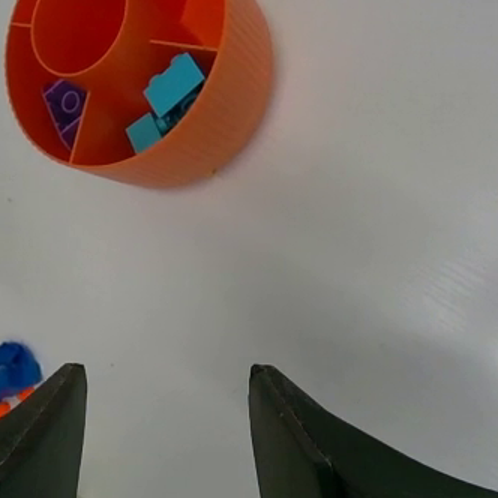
Question: Imagine wiping the image blank with a sideways stroke beginning at the right border. Does the orange tray at (141, 15) vanish ahead of the centre point?
Answer: No

Question: Would panning the wrist camera slightly left bring the orange tray at (141, 15) nearer the image centre?
Answer: Yes

Question: Going by the picture, should the blue lego at (11, 368) be shifted right or left to make it less off-centre?
Answer: Right

Question: In a vertically flipped version of this photo, is the blue lego at (11, 368) on the right or left?
Answer: Left

